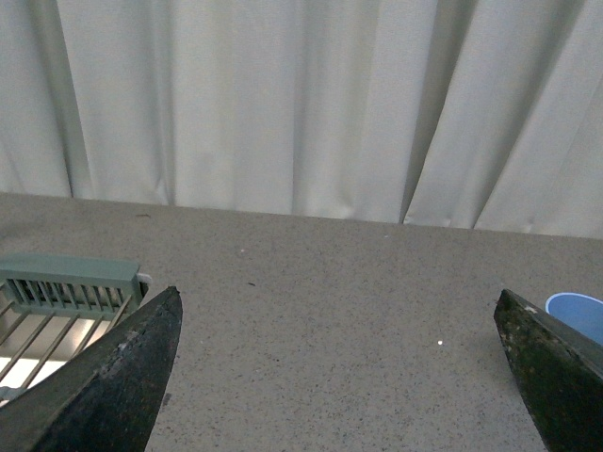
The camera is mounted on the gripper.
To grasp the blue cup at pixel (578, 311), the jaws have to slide right.
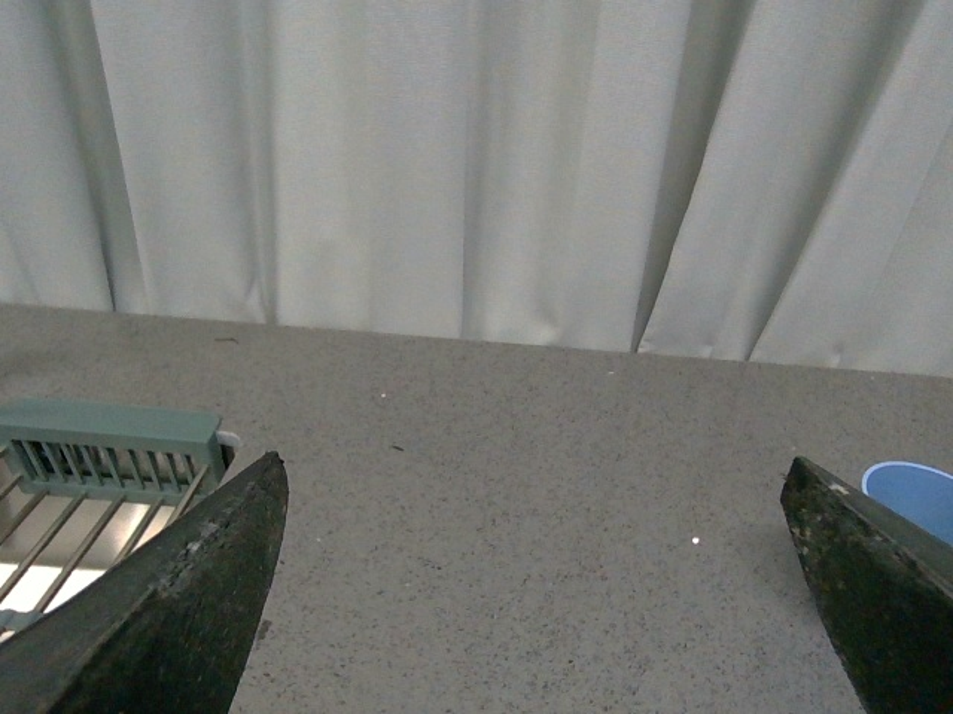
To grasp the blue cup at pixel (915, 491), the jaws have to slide right.
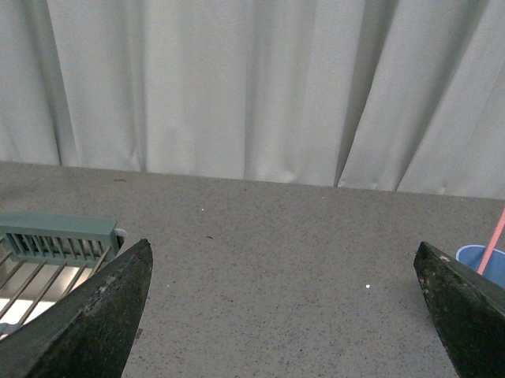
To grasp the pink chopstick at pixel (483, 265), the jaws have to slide right.
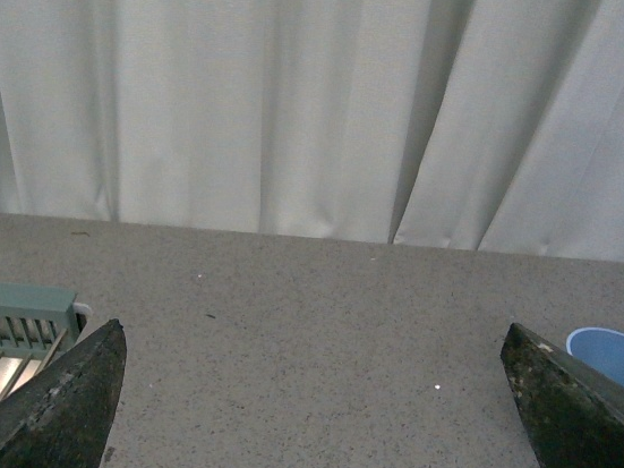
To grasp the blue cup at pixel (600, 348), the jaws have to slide right.
